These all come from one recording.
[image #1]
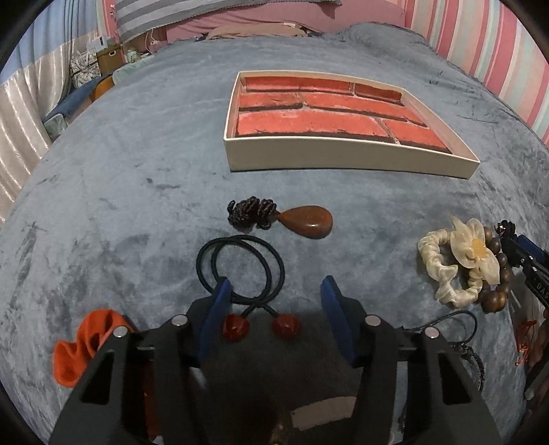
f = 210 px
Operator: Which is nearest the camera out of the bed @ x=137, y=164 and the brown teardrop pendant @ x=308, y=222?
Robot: Between the bed @ x=137, y=164 and the brown teardrop pendant @ x=308, y=222, the one closer to the camera is the brown teardrop pendant.
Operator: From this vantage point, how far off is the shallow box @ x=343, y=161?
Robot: The camera is separated from the shallow box @ x=343, y=161 by 0.183m.
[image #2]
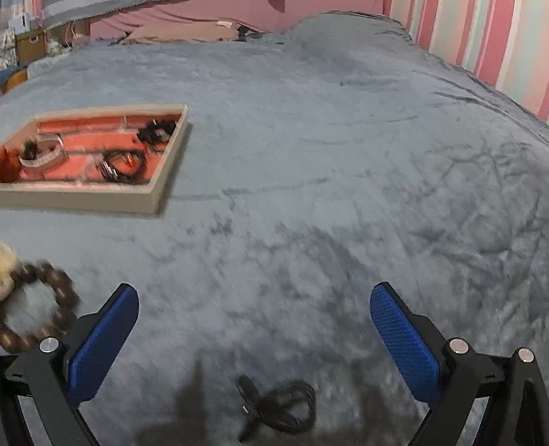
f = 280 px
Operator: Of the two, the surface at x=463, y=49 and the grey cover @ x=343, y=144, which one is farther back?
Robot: For the surface at x=463, y=49 versus the grey cover @ x=343, y=144, the deeper object is the surface at x=463, y=49.
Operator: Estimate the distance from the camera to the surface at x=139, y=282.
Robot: Along the camera's viewing axis, the surface at x=139, y=282 is 0.218m out.
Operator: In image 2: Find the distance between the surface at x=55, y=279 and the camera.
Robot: The camera's distance to the surface at x=55, y=279 comes out to 0.183m.
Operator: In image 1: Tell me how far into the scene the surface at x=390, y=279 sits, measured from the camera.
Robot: The camera's distance to the surface at x=390, y=279 comes out to 0.129m.
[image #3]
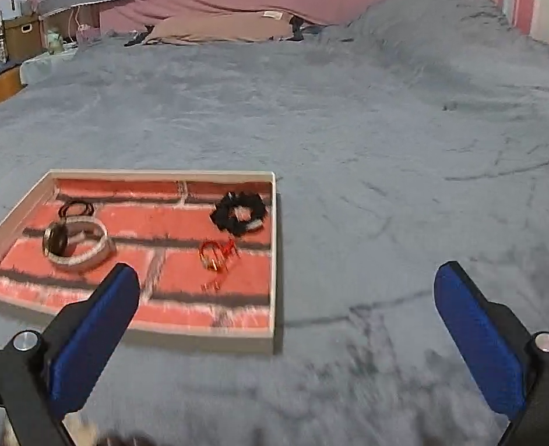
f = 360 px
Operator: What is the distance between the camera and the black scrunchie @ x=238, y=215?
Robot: The black scrunchie @ x=238, y=215 has a depth from the camera of 0.432m.
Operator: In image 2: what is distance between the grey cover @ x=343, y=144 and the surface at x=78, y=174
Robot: From the grey cover @ x=343, y=144 to the surface at x=78, y=174 it is 0.401m.
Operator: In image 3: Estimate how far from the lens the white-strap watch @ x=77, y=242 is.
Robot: Relative to the camera, the white-strap watch @ x=77, y=242 sits at a depth of 0.383m.
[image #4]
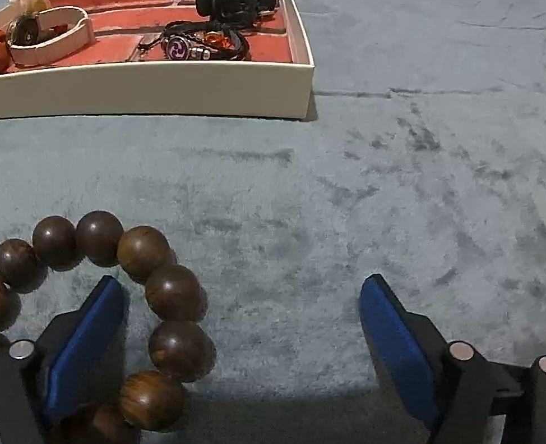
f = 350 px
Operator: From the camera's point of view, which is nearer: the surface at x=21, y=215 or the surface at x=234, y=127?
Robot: Weighing the surface at x=21, y=215 against the surface at x=234, y=127 for camera distance, the nearer is the surface at x=21, y=215.
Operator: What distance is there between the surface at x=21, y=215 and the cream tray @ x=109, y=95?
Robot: A straight line from the surface at x=21, y=215 to the cream tray @ x=109, y=95 would be 0.085m long.
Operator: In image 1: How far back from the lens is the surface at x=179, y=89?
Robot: The camera's distance to the surface at x=179, y=89 comes out to 0.333m.
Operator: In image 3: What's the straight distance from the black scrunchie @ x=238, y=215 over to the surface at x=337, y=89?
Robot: Going straight from the black scrunchie @ x=238, y=215 to the surface at x=337, y=89 covers 0.550m.
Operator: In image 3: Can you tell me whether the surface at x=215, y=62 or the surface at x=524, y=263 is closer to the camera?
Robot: Measured from the camera, the closer of the surface at x=215, y=62 and the surface at x=524, y=263 is the surface at x=524, y=263.
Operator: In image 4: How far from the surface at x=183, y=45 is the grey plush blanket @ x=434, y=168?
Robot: As the crow flies, the grey plush blanket @ x=434, y=168 to the surface at x=183, y=45 is 0.183m.
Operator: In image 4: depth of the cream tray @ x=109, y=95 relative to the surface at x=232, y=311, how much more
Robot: The range offset of the cream tray @ x=109, y=95 beyond the surface at x=232, y=311 is 0.049m.
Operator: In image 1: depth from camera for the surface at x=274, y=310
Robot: The surface at x=274, y=310 sits 0.119m from the camera.
